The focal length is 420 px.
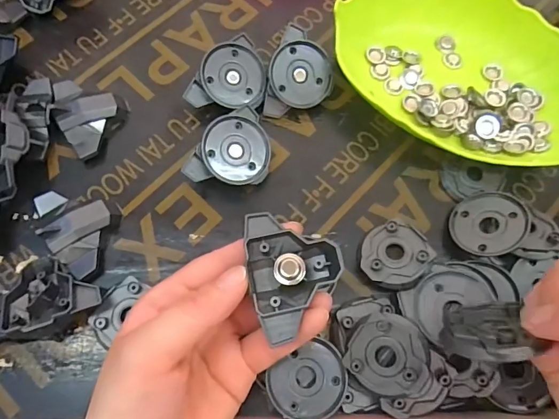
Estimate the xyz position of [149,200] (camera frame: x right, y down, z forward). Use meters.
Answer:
(-0.082, -0.006, 0.264)

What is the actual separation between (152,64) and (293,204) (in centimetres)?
14.3

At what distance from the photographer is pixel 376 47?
0.972ft

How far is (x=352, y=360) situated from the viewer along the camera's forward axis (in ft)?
0.71

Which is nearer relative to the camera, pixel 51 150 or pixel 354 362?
pixel 354 362

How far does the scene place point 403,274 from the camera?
23.8cm

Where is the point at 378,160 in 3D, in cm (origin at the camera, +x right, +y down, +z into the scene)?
(6.5, -3.2, 27.6)

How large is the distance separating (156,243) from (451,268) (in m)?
0.17

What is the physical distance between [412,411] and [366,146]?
0.523ft

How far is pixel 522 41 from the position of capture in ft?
0.94

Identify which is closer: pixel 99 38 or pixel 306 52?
pixel 306 52

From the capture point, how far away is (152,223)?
25.8cm

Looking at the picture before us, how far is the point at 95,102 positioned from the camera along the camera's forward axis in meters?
0.27

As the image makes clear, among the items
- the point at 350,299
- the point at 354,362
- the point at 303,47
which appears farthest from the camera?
the point at 303,47

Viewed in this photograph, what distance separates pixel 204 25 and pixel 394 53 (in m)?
0.14

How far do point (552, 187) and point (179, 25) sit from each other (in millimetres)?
282

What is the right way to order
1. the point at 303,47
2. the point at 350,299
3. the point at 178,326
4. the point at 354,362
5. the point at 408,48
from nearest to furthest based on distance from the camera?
the point at 178,326, the point at 354,362, the point at 350,299, the point at 303,47, the point at 408,48

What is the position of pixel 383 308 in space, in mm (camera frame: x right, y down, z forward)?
(59, 56, 238)

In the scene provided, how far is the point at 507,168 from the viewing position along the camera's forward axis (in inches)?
10.64

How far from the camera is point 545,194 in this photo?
272 mm

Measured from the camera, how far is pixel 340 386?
0.22m

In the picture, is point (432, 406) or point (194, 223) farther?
point (194, 223)

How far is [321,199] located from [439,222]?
7.5cm
